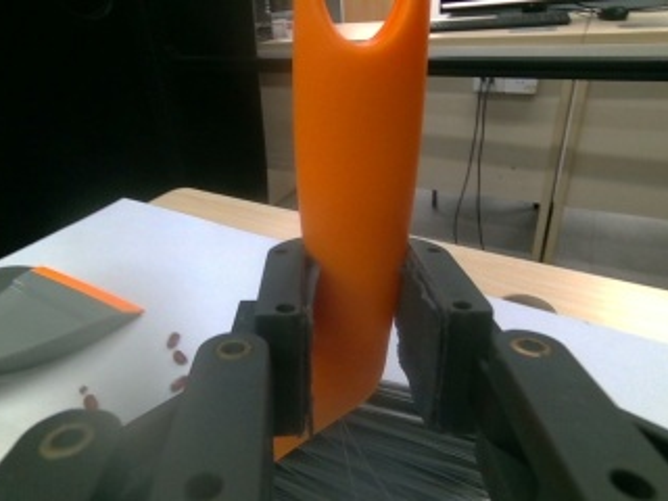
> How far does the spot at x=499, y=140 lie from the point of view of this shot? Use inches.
55.2 inches
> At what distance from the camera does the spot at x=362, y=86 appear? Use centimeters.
7.6 centimeters
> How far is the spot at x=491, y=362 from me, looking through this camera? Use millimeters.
69 millimeters
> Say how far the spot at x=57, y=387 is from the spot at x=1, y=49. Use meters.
0.826 meters
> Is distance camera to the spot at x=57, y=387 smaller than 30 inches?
Yes
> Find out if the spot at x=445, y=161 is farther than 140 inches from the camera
No
